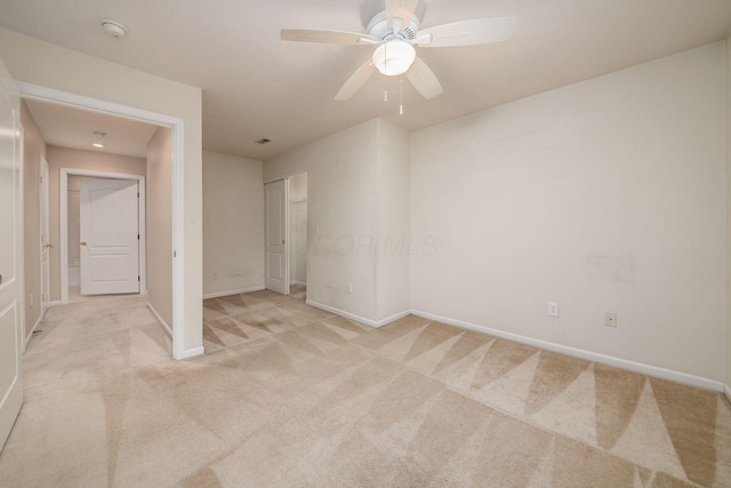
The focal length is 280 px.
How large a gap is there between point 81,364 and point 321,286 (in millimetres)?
2534

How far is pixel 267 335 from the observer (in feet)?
10.2

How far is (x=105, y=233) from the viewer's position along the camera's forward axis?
500cm

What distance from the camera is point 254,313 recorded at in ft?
12.8

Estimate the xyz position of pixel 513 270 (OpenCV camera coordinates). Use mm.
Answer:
(1553, 276, 2980)

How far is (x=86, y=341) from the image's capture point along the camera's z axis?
2.95 meters

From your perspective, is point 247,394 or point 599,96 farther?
point 599,96

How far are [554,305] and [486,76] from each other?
219cm

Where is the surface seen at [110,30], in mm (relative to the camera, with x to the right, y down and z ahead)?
(-1624, -1359, 1806)

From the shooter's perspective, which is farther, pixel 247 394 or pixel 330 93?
pixel 330 93

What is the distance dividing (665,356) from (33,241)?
627 cm

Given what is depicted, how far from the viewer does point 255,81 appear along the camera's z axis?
8.19ft

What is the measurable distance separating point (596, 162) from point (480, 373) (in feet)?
6.80

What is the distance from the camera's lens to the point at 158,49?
2.04 meters

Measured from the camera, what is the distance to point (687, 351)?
7.06ft

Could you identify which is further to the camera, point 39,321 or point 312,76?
point 39,321

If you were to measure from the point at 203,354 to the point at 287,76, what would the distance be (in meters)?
2.60

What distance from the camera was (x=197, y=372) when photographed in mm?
2324

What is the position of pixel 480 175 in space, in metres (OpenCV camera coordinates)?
(1.29, -0.77, 3.19)

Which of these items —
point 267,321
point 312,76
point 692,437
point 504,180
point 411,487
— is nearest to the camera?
point 411,487

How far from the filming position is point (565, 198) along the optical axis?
264 cm

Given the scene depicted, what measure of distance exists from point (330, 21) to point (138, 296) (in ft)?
17.9

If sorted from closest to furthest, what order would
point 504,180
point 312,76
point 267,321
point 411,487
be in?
1. point 411,487
2. point 312,76
3. point 504,180
4. point 267,321
